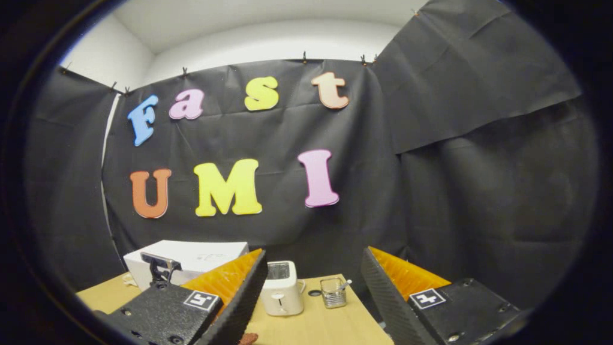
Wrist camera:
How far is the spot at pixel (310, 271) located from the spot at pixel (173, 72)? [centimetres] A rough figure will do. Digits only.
188
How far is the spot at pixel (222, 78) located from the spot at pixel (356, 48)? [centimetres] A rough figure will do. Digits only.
102
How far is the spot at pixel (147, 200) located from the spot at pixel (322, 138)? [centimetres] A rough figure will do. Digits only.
105
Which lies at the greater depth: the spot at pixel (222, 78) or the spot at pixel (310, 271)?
spot at pixel (222, 78)
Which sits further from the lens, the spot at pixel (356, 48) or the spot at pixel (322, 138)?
spot at pixel (356, 48)
